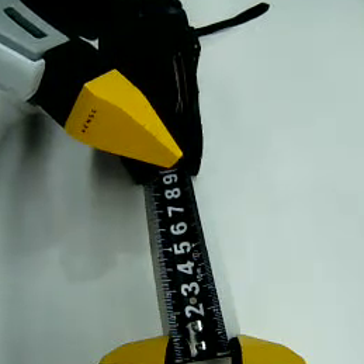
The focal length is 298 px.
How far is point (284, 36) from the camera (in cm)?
24.4
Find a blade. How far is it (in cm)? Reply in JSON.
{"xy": [184, 255], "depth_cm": 12.2}
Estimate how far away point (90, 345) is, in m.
0.125
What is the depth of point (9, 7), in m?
0.092
